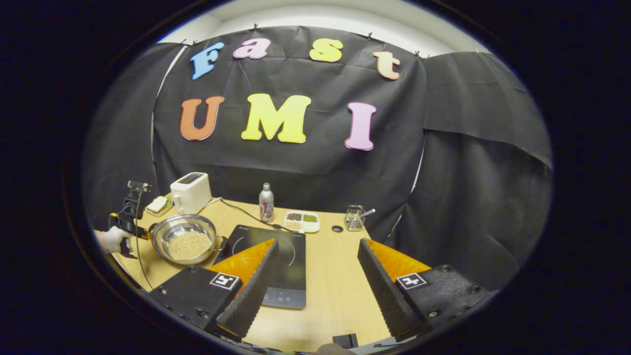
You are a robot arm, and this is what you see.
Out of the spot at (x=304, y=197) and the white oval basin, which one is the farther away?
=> There isn't a white oval basin in this view.
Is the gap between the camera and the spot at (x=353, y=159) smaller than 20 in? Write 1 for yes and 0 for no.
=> 0
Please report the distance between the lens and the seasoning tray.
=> Around 27.6 in.
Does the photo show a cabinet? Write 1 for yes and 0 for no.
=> 0
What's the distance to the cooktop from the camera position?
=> It's 20.2 in away.
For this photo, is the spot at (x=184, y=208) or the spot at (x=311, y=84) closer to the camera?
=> The spot at (x=184, y=208) is the nearer one.
